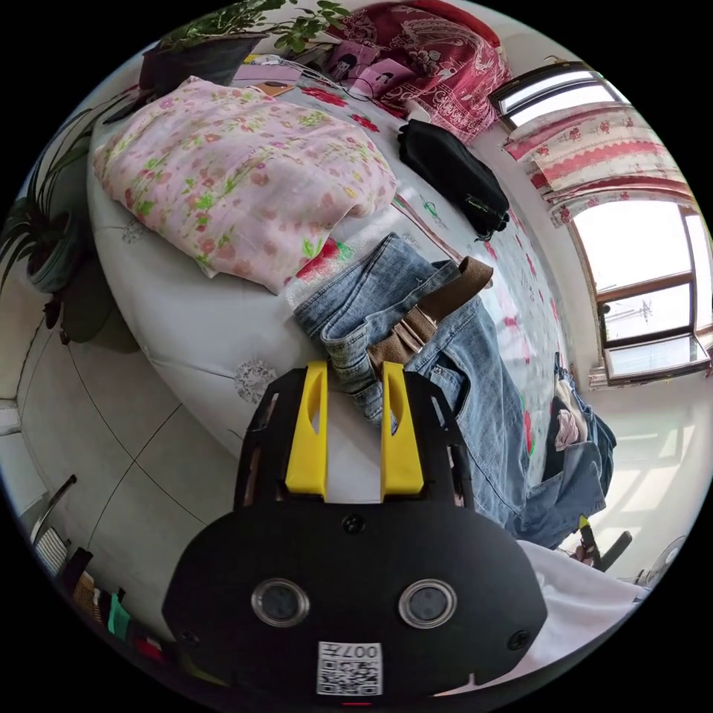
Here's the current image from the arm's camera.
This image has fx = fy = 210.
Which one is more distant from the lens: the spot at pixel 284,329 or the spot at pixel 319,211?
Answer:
The spot at pixel 284,329, it's more distant.
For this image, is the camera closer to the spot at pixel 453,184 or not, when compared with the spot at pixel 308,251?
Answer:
no
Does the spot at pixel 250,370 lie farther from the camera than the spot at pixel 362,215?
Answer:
no
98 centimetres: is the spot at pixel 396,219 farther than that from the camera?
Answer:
no
